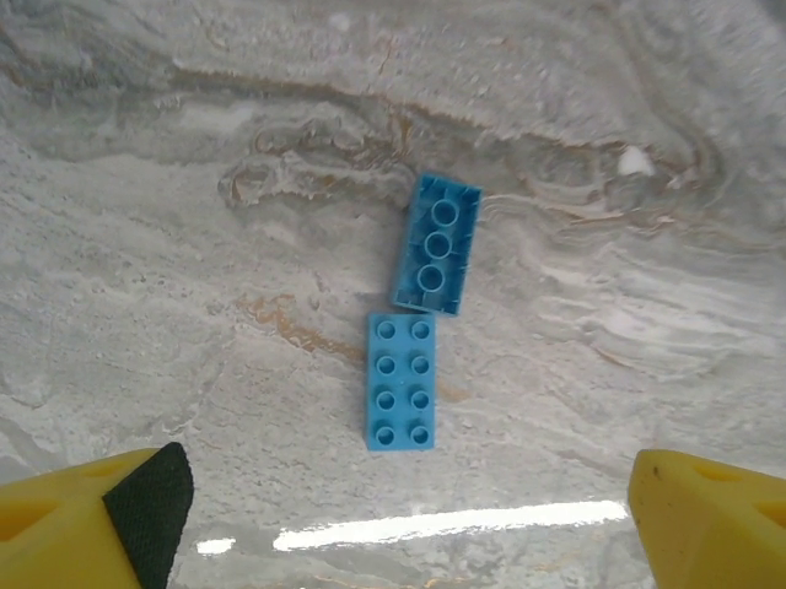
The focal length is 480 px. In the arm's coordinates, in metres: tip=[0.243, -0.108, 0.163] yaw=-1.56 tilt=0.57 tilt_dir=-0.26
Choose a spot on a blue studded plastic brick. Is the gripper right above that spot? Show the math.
Blue studded plastic brick: pixel (402, 367)
Spot straight below the gripper: (354, 396)
Offset right in the picture ≈ 0.021 m
Offset up in the picture ≈ 0.015 m
Picture right, in the arm's axes = (cos(yaw), sin(yaw)) = (cos(-1.56), sin(-1.56)) = (0.011, -1.000)
Picture up, in the arm's axes = (-sin(yaw), cos(yaw)) = (1.000, 0.011)
Move = offset right × picture right + offset up × picture up = 0.021 × (0.011, -1.000) + 0.015 × (1.000, 0.011) = (0.015, -0.021) m
Goal = tip + move = (0.243, -0.108) + (0.015, -0.021) = (0.258, -0.129) m
Distance to move = √(0.015² + (-0.021)²) = 0.026 m
Lined up (within 0.02 m)? 0.026 ≥ 0.02, so no
